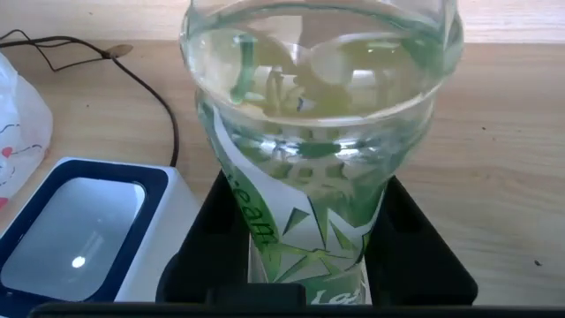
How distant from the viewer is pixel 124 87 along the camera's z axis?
375 millimetres

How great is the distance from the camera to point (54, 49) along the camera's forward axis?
0.464m

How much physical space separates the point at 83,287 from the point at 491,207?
0.869ft

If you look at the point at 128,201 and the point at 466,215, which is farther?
the point at 466,215

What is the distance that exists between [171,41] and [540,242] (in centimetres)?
46.9

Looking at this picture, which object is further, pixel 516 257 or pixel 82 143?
pixel 82 143

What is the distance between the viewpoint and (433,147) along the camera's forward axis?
259 millimetres

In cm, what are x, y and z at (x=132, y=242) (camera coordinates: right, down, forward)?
(-7.6, 4.3, 14.8)

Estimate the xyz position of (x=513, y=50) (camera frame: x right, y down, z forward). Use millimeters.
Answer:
(285, -134, 350)

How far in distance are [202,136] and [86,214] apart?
0.147 m

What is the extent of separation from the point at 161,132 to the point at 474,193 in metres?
0.300

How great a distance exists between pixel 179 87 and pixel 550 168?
14.85 inches

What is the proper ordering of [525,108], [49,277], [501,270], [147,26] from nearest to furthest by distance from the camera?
1. [49,277]
2. [501,270]
3. [525,108]
4. [147,26]

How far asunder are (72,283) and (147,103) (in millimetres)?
248

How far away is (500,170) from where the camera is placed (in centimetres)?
23.5

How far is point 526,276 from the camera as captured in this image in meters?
0.179

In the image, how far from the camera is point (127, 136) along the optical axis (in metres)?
0.314

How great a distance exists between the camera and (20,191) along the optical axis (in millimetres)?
265

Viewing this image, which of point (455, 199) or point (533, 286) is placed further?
point (455, 199)

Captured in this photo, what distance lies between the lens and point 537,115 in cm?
27.4

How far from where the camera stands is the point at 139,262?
0.471 ft

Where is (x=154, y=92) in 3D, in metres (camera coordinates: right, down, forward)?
(-0.157, -0.083, 0.355)

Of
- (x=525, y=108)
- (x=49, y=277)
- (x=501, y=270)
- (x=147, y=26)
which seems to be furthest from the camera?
(x=147, y=26)
